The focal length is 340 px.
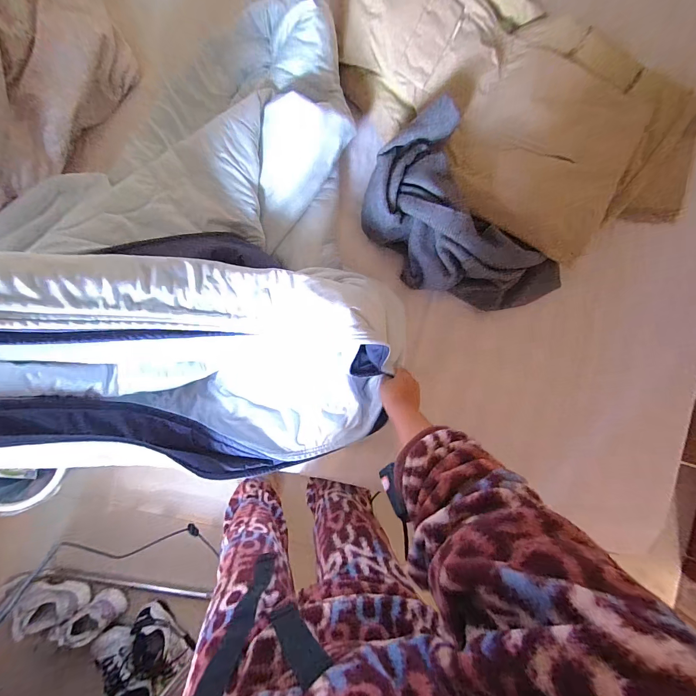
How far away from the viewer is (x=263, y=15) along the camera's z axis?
65.8 cm

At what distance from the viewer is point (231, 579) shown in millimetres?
624

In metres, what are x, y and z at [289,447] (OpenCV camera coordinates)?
(-0.115, 0.198, 0.676)

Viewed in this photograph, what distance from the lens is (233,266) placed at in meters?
0.504

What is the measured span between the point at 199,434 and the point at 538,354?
0.733m

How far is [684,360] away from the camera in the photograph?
0.804 metres

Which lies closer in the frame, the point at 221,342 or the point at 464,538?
the point at 464,538

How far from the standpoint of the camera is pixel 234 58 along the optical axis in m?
0.655

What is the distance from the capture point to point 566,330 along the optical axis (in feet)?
2.574

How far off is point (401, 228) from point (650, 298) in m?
0.623

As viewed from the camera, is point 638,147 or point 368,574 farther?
point 638,147

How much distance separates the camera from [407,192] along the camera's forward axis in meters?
0.617

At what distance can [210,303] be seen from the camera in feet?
1.620

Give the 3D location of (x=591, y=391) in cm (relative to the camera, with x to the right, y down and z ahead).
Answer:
(57.7, 10.4, 81.0)

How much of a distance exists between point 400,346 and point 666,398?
67.8 centimetres

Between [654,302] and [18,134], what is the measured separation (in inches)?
51.24

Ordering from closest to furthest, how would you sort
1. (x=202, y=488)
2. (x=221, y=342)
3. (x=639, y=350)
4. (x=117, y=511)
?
(x=221, y=342) < (x=639, y=350) < (x=117, y=511) < (x=202, y=488)

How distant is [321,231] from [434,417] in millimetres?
454

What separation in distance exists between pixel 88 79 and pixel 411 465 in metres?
0.834

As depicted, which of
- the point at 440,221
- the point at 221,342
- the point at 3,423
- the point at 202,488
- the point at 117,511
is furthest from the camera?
the point at 202,488

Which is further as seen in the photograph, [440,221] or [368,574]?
[440,221]

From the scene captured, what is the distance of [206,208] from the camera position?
0.568 m

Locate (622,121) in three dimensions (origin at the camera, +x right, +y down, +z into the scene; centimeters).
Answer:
(54.5, -45.0, 67.9)
